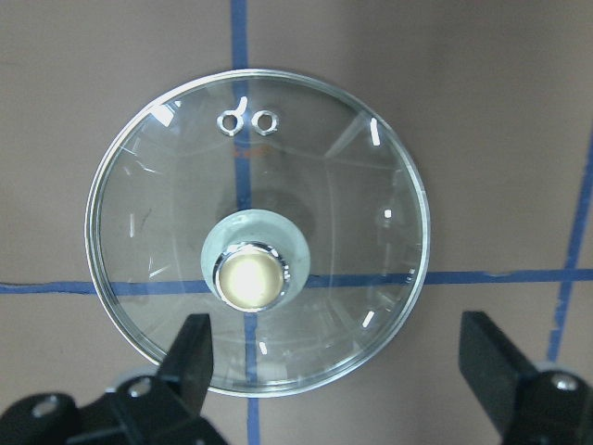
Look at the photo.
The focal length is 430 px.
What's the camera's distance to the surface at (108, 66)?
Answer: 271 mm
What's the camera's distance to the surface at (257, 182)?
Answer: 295 mm
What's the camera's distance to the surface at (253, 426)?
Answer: 355 mm
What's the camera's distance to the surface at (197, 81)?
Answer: 272 mm
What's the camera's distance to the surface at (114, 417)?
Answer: 93 mm
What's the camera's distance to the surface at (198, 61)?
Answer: 271 mm
